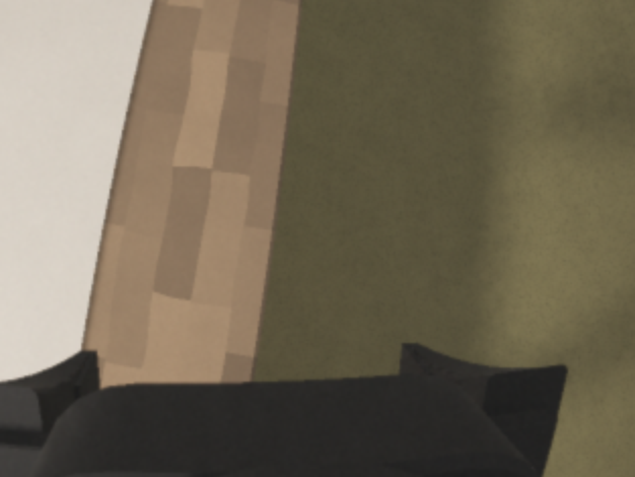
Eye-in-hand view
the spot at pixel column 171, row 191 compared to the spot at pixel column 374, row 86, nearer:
the spot at pixel column 171, row 191
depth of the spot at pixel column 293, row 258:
1.036 metres
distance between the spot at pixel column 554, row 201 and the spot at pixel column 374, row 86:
0.475 metres
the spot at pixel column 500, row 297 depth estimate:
1.119 metres
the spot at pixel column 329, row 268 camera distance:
1.049 metres
